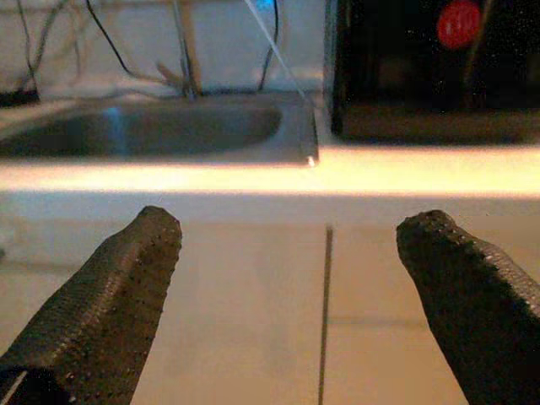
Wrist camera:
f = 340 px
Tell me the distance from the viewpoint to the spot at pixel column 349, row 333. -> I'd estimate 39.8 cm.
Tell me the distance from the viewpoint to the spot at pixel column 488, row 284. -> I'd estimate 6.8 cm.
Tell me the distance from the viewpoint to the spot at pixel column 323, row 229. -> I'd estimate 32.6 cm.
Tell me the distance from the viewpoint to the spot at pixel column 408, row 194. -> I'd estimate 29.4 cm.
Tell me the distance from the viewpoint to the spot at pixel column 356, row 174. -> I'd estimate 33.1 cm.
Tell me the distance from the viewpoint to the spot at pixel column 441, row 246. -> I'd estimate 8.3 cm.
